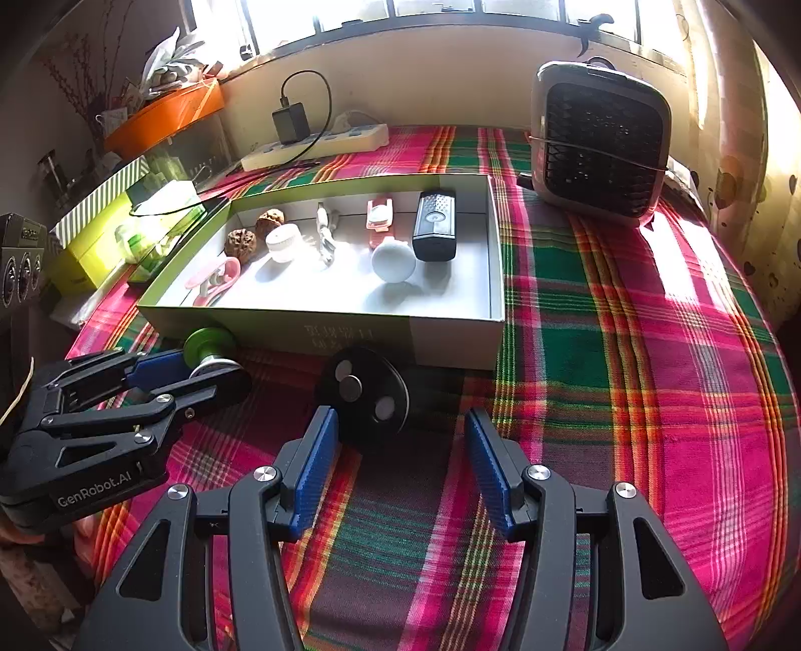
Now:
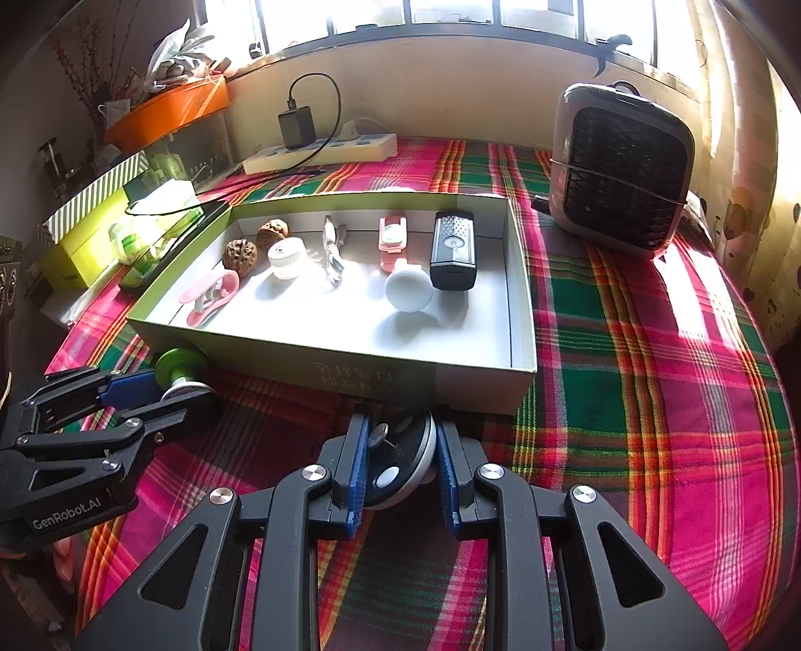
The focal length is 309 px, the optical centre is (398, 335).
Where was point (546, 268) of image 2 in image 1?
[528, 238]
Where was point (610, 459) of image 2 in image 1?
[593, 413]
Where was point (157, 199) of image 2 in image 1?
[160, 200]
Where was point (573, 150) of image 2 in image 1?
[549, 125]
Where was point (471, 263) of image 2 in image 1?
[451, 235]
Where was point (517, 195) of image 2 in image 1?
[504, 173]
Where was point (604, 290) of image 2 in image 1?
[586, 256]
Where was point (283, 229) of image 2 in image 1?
[279, 217]
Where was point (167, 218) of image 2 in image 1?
[170, 217]
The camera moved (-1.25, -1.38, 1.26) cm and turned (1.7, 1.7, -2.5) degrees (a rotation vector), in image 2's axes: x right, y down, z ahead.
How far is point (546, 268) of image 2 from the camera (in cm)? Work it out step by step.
Match in image 1: (528, 238)
Lens distortion: too large to triangulate
Estimated depth ≈ 19.9 cm
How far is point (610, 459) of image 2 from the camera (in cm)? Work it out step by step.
Match in image 1: (593, 413)
Lens distortion: too large to triangulate
Estimated depth ≈ 11.0 cm
